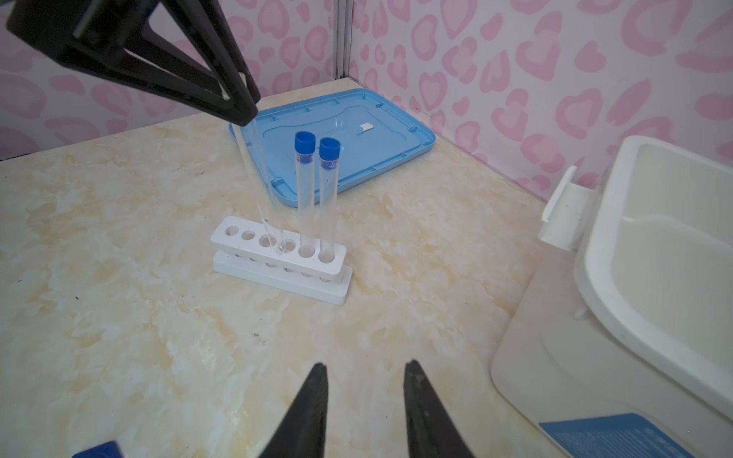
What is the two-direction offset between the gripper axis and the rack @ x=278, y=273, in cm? The sideways and vertical offset from the gripper's axis to the rack @ x=278, y=273 is 9.4 cm to the left and 8.3 cm down.
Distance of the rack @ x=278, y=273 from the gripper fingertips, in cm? Straight-line range from the fingertips to the rack @ x=278, y=273: 21.5 cm.
